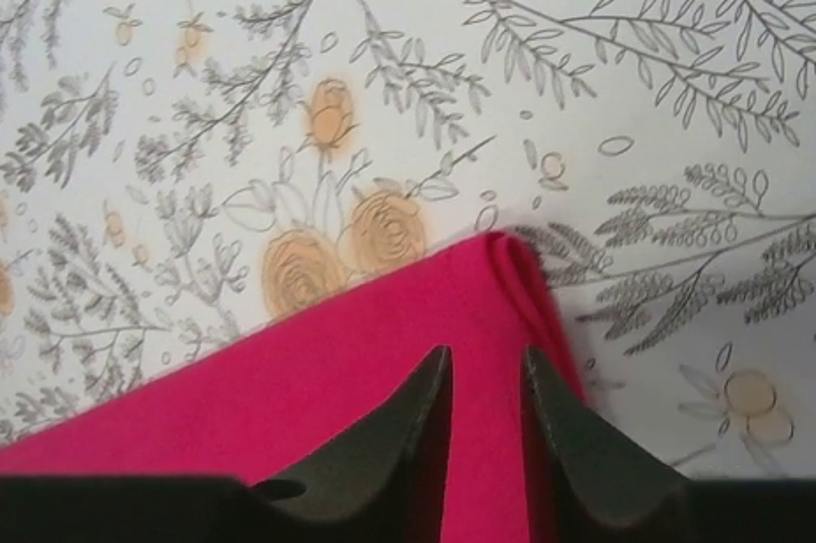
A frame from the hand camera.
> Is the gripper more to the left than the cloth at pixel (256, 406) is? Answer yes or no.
No
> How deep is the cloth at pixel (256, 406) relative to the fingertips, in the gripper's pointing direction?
Approx. 0.036 m.
